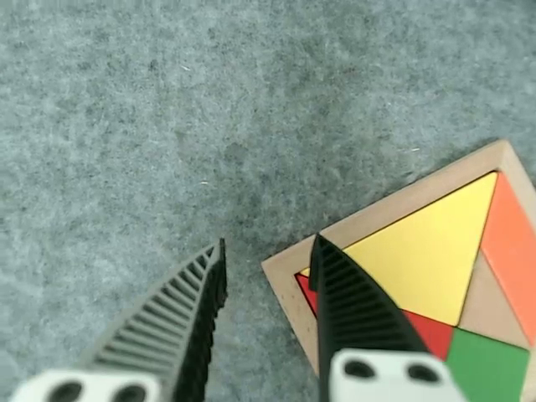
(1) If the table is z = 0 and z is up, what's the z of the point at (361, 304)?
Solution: 5.4 cm
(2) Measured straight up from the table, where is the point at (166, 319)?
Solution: 5.2 cm
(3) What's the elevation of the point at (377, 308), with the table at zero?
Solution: 5.6 cm
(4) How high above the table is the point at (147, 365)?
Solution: 6.6 cm
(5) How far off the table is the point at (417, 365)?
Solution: 7.3 cm
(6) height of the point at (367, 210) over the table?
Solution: 0.0 cm
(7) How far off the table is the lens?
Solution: 14.7 cm
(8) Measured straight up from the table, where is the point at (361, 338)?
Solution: 6.3 cm
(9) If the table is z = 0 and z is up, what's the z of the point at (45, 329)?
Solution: 0.0 cm
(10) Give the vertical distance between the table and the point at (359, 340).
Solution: 6.4 cm
